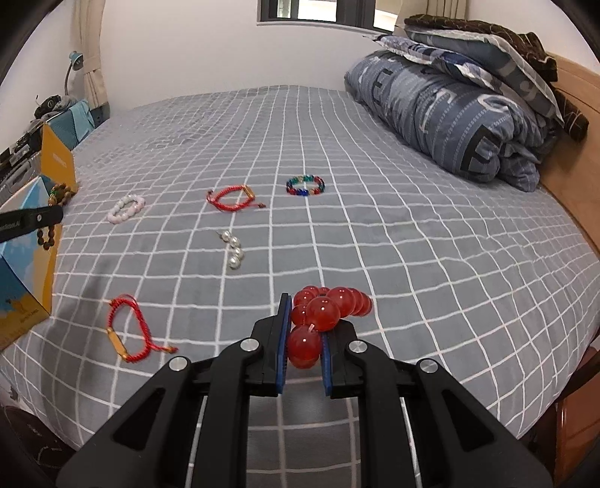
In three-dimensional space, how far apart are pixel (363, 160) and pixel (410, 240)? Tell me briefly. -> Between pixel (363, 160) and pixel (410, 240), the distance is 26.3 centimeters.
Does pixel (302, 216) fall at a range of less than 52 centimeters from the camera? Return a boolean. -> true
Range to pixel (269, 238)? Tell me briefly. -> In this image, the depth of pixel (269, 238) is roughly 26.7 centimeters.
